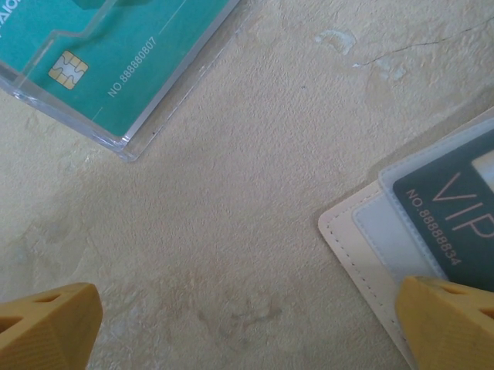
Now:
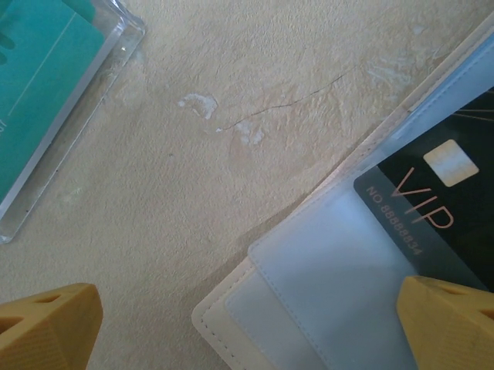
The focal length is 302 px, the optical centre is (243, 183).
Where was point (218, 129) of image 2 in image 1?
[355, 65]
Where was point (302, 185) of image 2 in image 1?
[445, 123]
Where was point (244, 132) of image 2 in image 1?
[383, 68]
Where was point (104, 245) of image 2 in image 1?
[227, 170]
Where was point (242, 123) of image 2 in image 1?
[382, 59]
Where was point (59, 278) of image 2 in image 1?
[179, 199]
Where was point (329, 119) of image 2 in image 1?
[482, 58]
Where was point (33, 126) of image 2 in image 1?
[176, 48]
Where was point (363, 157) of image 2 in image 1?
out of view
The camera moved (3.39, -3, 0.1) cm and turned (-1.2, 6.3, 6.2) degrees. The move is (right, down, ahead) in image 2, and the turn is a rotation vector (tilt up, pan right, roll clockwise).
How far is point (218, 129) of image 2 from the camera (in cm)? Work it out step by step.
Match in image 1: (355, 65)
Lens distortion: small
With the camera's turn undone = (355, 65) rotated by (1.2, -6.3, -6.2) degrees = (306, 52)
Parallax in x = 306 - 218 = 88 px
Pixels from centre = 306 - 243 = 63 px
Depth = (focal length * move right - pixels from centre * move ahead) / parallax = (302 * 3.39 - 63 * 0.1) / 88 = (1023.78 - 6.3) / 88 = 1017.48 / 88 = 11.6 cm
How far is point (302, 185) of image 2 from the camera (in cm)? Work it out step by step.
Match in image 1: (445, 123)
Lens distortion: small
With the camera's turn undone = (445, 123) rotated by (1.2, -6.3, -6.2) degrees = (394, 102)
Parallax in x = 394 - 302 = 92 px
Pixels from centre = 394 - 243 = 151 px
Depth = (focal length * move right - pixels from centre * move ahead) / parallax = (302 * 3.39 - 151 * 0.1) / 92 = (1023.78 - 15.1) / 92 = 1008.68 / 92 = 11.0 cm
